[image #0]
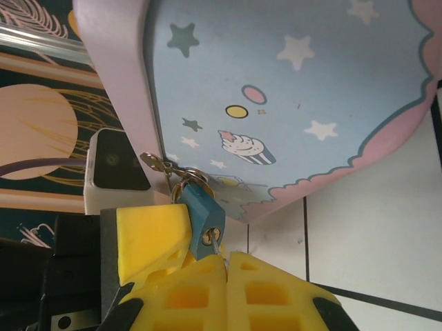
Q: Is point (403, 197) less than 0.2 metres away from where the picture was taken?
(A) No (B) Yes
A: (B) Yes
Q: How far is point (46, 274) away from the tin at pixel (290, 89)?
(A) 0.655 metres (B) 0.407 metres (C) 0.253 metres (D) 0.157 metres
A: (D) 0.157 metres
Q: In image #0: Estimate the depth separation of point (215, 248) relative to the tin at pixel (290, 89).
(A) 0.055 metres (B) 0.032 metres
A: (A) 0.055 metres
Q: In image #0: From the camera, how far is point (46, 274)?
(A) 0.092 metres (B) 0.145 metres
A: (B) 0.145 metres
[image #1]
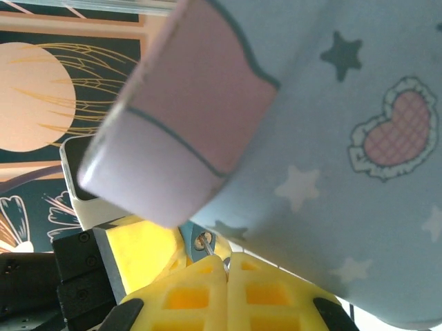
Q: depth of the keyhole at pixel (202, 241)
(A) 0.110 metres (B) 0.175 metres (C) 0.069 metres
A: (A) 0.110 metres
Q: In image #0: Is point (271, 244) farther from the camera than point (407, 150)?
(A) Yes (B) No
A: (A) Yes
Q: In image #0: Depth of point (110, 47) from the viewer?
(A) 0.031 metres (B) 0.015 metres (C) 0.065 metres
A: (C) 0.065 metres
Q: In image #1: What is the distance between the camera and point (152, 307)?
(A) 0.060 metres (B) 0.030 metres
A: (A) 0.060 metres
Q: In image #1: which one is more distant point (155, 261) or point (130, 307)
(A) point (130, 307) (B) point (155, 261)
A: (B) point (155, 261)
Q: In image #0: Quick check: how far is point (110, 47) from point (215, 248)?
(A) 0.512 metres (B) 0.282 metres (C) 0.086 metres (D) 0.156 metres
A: (C) 0.086 metres
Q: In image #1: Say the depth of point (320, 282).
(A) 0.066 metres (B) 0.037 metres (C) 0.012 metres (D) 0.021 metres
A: (A) 0.066 metres
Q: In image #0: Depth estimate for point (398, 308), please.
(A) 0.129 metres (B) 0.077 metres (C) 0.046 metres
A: (A) 0.129 metres
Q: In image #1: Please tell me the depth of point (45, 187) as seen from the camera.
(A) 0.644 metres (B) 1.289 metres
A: (A) 0.644 metres
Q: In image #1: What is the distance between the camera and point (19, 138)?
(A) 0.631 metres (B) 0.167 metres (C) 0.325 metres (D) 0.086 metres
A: (A) 0.631 metres
